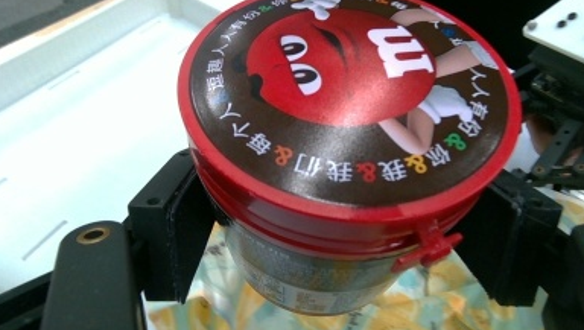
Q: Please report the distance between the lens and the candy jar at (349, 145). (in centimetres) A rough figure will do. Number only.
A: 6
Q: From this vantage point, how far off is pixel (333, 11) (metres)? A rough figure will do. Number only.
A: 0.08
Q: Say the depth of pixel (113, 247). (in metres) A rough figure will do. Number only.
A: 0.06
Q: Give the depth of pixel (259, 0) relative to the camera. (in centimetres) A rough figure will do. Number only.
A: 8
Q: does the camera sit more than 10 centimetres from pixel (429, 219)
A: nope
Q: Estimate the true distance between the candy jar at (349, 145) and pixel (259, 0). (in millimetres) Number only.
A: 47
